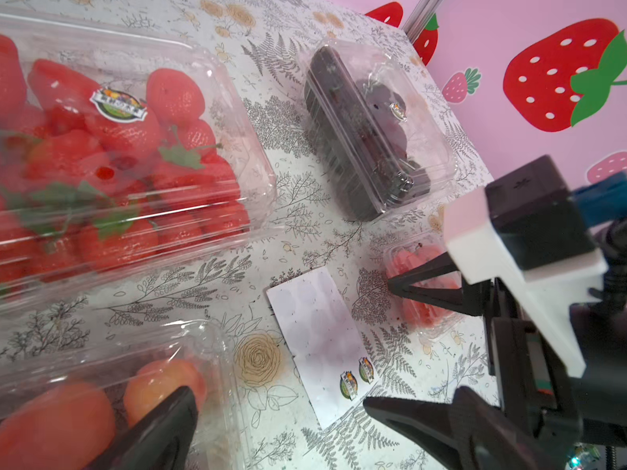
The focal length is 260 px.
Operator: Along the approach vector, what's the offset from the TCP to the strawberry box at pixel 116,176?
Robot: Around 96 mm.
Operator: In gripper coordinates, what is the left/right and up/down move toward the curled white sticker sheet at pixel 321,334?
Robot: 5 mm to the left, 90 mm down.
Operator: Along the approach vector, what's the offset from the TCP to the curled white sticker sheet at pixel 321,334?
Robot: Around 120 mm.
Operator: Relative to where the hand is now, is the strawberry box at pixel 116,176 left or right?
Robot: Left.
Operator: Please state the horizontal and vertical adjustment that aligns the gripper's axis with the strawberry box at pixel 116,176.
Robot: 126 mm to the left, 51 mm up.
